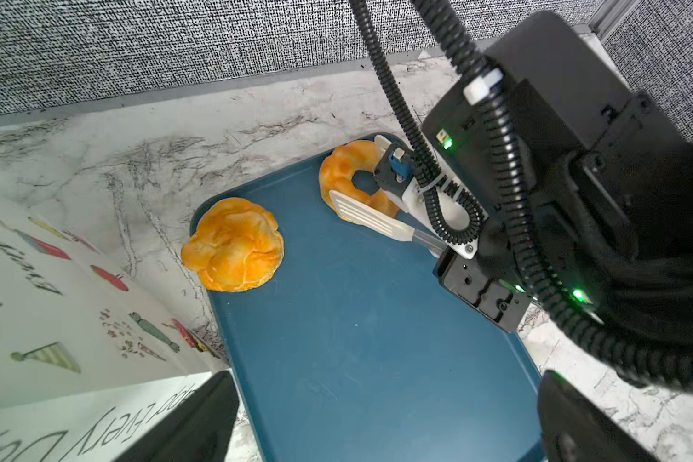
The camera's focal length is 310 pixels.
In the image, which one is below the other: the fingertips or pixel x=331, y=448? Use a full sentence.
Pixel x=331, y=448 appears below the fingertips in the image.

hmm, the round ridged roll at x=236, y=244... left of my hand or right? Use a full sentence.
From the hand's current position, the round ridged roll at x=236, y=244 is to the left.

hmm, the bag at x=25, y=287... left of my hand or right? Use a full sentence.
From the hand's current position, the bag at x=25, y=287 is to the left.

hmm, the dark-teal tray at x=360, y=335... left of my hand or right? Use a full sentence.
From the hand's current position, the dark-teal tray at x=360, y=335 is to the left.

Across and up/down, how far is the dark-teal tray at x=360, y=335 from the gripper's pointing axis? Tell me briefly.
Go 0.9 inches left and 6.4 inches down.

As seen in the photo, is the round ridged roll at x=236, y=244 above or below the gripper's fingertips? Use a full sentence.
In the photo, the round ridged roll at x=236, y=244 is above the gripper's fingertips.

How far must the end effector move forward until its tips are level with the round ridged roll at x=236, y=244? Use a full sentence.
The forward distance from the fingertips along the gripper's pointing direction to the round ridged roll at x=236, y=244 is 7.3 inches.

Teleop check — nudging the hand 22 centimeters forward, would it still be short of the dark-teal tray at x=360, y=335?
No

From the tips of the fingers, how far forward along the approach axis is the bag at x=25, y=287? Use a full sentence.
Counting only the direction the gripper points, the bag at x=25, y=287 is ahead of the jaw tips by 2.1 inches.

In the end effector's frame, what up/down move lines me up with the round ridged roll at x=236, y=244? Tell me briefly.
Go 2.7 inches down.

